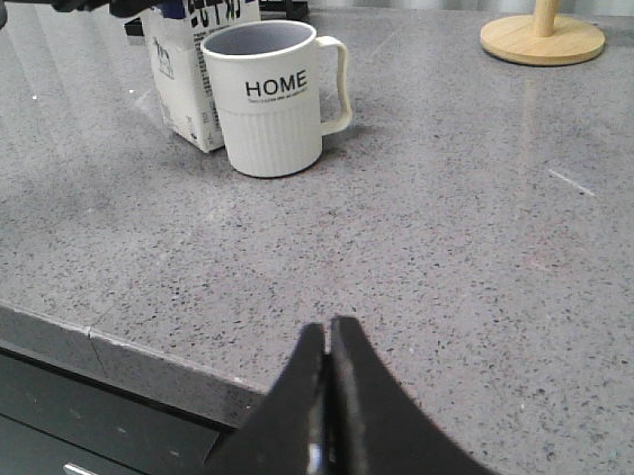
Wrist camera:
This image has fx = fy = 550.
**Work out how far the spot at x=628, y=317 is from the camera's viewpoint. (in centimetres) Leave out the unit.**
28.6

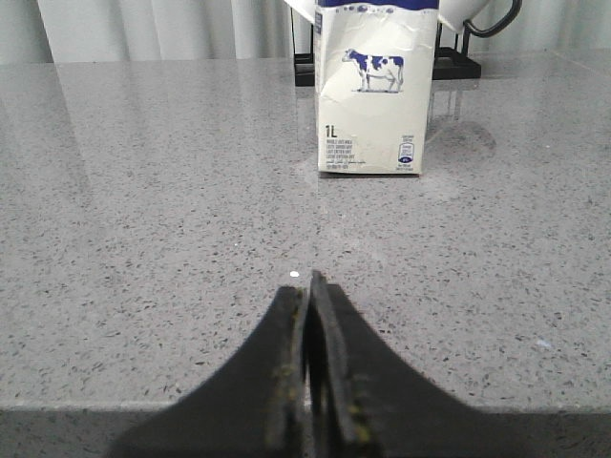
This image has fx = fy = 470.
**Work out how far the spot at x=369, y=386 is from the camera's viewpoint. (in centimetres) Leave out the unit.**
7.0

